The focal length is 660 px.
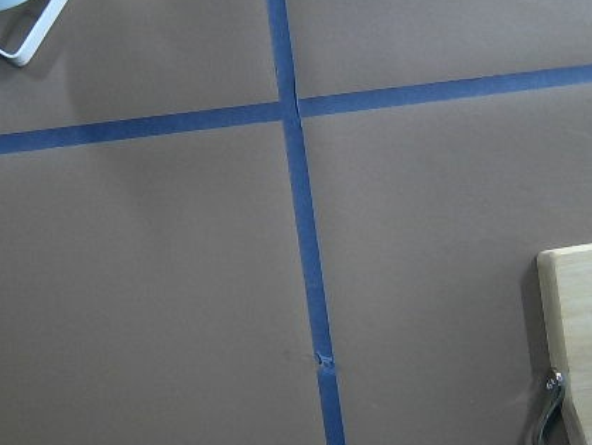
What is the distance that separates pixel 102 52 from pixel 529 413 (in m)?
0.29

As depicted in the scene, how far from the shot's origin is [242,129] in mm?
339

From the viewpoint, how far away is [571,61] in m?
0.36

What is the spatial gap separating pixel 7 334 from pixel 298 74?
0.646 feet

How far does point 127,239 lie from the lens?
0.33m

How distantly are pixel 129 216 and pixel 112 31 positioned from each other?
9.4 cm

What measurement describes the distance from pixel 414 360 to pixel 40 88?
235 millimetres

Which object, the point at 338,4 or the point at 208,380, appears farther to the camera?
the point at 338,4

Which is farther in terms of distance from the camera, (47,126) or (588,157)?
(588,157)

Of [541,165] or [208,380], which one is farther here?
[541,165]

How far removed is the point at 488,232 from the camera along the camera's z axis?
13.81 inches

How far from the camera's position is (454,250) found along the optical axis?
34.8 cm

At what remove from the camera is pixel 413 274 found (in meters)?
0.34

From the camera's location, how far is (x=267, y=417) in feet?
1.08

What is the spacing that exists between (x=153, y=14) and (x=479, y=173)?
0.19 meters

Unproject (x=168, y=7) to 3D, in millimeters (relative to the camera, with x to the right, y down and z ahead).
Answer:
(-65, -109, 339)

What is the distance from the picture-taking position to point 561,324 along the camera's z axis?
33.6cm

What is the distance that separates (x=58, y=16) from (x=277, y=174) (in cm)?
13.5

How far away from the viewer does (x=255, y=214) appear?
33.7 cm

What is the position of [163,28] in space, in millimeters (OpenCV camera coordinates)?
(-67, -98, 338)

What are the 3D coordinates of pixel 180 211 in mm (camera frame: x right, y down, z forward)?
(-59, -6, 332)
